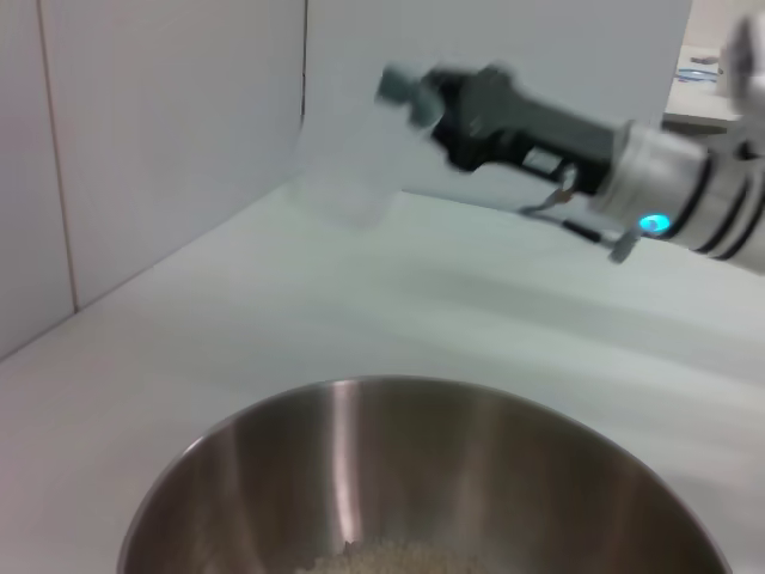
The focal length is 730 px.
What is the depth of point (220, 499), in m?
0.311
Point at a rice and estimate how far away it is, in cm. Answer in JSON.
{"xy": [386, 556], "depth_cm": 35.7}
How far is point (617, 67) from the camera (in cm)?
73.6
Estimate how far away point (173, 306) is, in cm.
58.1
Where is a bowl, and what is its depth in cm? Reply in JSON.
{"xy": [466, 469], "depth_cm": 35.8}
